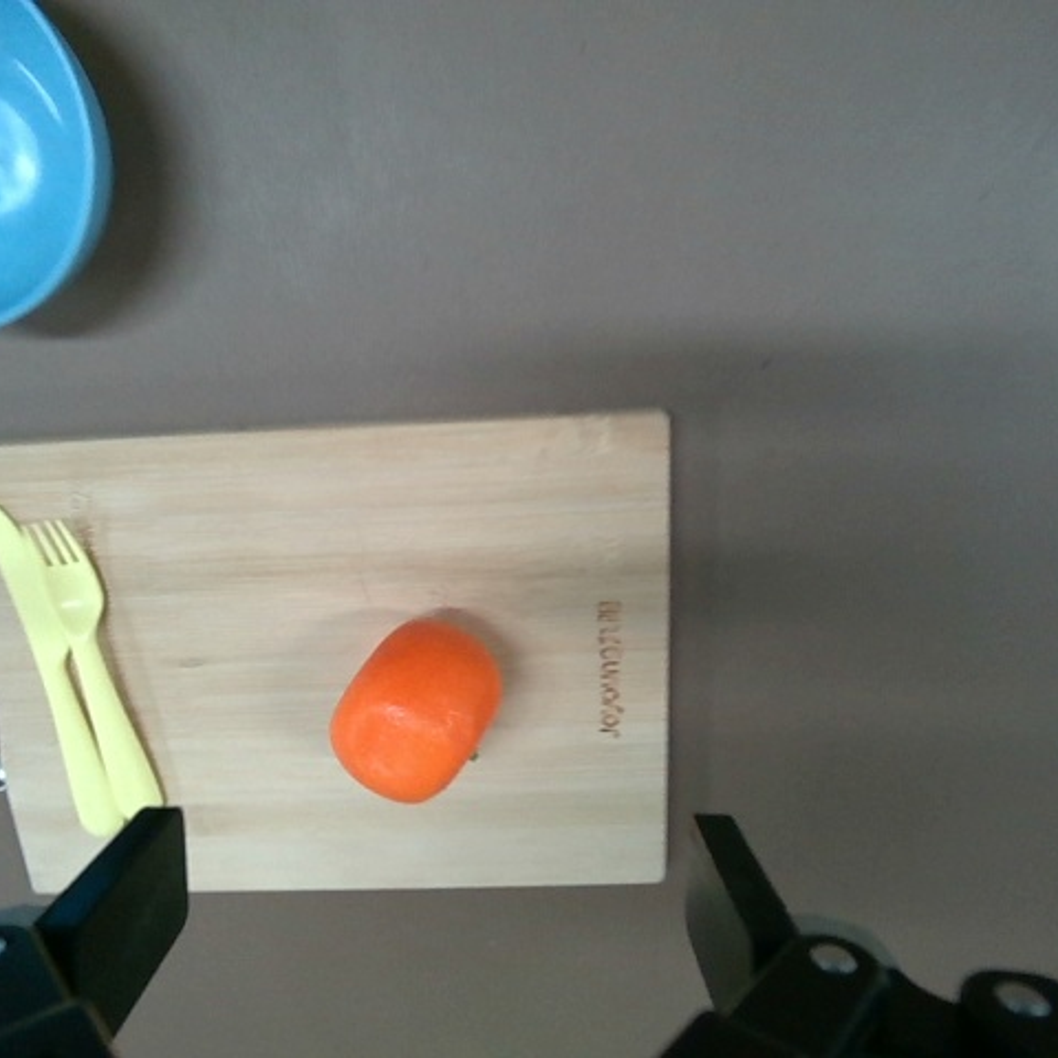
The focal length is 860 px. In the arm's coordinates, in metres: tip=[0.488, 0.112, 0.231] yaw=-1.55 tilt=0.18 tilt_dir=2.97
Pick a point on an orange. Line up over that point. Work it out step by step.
Orange: at (413, 715)
Going straight down, the gripper lands at: (485, 545)
Error right in the picture ≈ -0.026 m
Error up in the picture ≈ -0.050 m
Picture right, in the arm's axes = (cos(yaw), sin(yaw)) = (cos(-1.55), sin(-1.55)) = (0.021, -1.000)
Picture up, in the arm's axes = (-sin(yaw), cos(yaw)) = (1.000, 0.021)
Move = error right × picture right + error up × picture up = -0.026 × (0.021, -1.000) + (-0.050) × (1.000, 0.021) = (-0.051, 0.025) m
Target = tip + move = (0.488, 0.112) + (-0.051, 0.025) = (0.437, 0.137) m
Distance to move = √((-0.051)² + 0.025²) = 0.057 m
Lined up already (within 0.02 m)? 0.057 ≥ 0.02, so no
